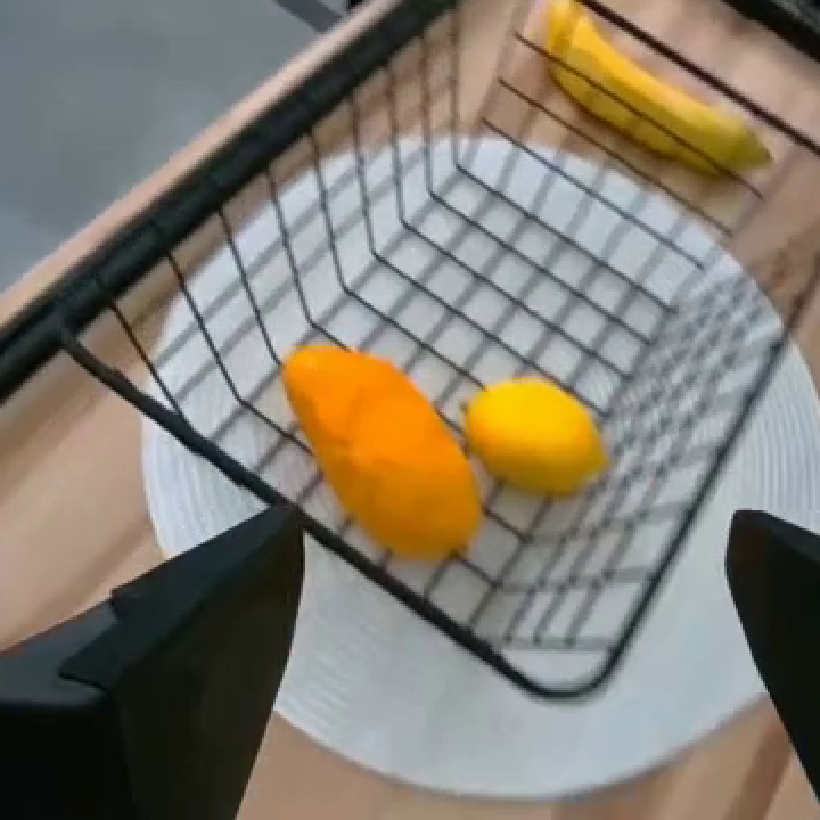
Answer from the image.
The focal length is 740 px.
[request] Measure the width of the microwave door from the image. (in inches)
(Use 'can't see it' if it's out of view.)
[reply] can't see it
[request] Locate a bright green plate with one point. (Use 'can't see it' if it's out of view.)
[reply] can't see it
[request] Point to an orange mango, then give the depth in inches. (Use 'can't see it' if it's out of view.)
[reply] (386, 445), 12.5 inches
